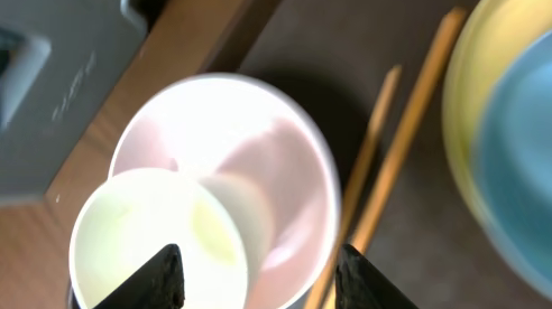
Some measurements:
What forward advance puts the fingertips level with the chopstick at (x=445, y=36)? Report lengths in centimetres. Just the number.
12.4
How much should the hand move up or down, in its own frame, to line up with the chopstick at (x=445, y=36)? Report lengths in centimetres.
4.3 up
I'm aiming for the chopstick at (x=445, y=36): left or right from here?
right
